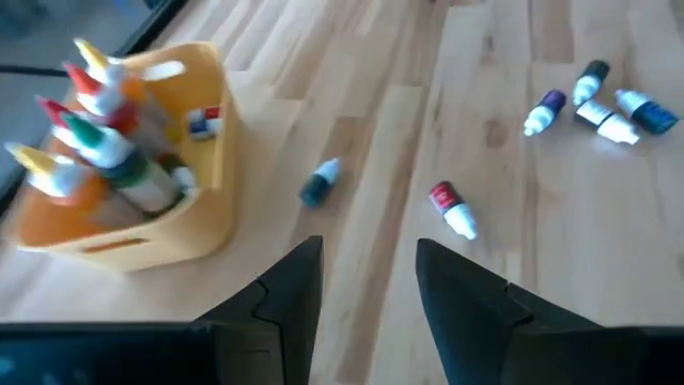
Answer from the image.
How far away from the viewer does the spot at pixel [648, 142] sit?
11.1 inches
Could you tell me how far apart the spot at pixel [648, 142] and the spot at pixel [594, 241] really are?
4.3 inches
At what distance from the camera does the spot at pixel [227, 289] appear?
10.9 inches
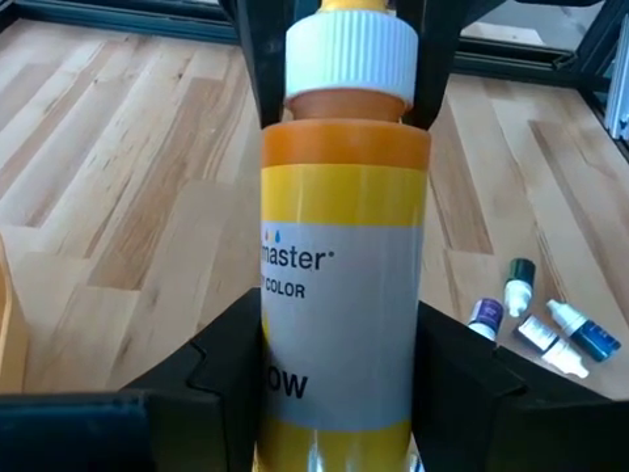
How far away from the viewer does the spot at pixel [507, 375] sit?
2.6 inches
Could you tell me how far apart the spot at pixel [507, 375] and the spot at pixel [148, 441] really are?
2.1 inches
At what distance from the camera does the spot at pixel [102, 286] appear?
11.4 inches
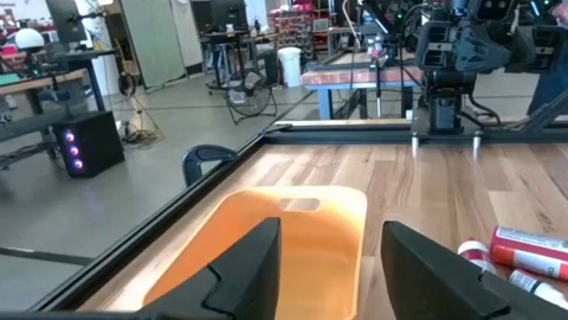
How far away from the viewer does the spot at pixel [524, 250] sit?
13.3 inches
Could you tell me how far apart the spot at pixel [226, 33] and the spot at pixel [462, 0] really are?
169.3 inches
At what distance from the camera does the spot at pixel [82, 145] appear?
129.2 inches
